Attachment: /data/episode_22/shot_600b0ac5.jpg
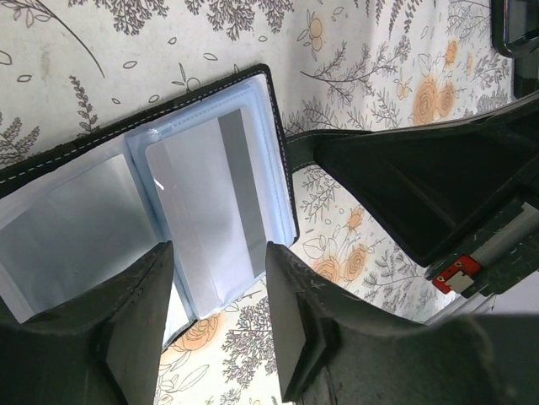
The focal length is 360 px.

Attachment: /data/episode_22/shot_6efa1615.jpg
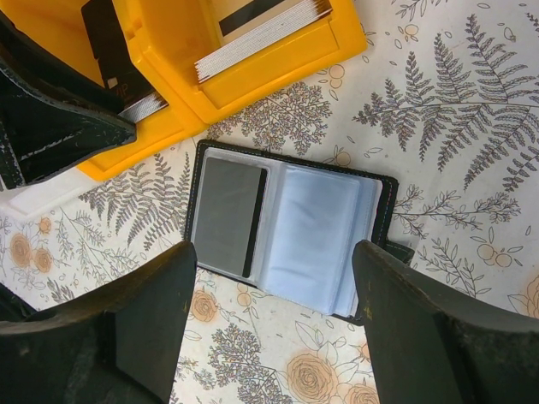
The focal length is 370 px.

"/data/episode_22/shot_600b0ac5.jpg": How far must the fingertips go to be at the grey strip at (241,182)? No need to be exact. 37 mm
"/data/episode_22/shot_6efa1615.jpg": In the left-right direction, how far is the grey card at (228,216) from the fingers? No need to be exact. Left 35 mm
